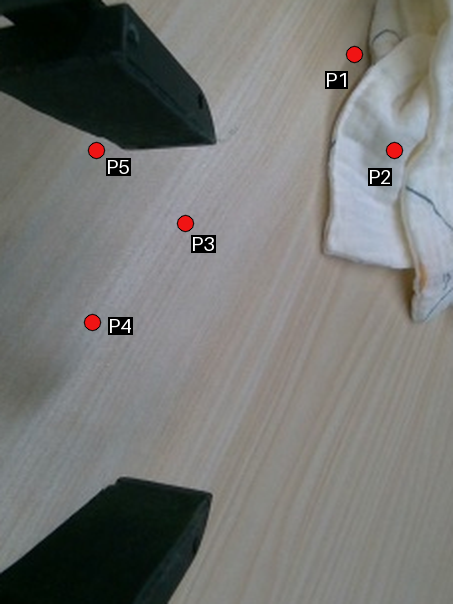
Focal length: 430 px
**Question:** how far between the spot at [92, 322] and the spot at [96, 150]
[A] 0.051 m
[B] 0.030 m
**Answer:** [A]

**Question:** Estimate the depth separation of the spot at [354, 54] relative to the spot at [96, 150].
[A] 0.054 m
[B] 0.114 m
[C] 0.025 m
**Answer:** [A]

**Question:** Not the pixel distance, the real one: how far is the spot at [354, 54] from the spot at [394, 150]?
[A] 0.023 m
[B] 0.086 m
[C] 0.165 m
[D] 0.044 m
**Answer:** [D]

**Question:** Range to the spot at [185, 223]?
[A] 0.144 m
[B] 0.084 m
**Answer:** [A]

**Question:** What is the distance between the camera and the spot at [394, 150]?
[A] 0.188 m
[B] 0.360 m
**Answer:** [A]

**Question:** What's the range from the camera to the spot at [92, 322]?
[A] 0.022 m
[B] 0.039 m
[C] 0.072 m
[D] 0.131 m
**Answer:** [D]

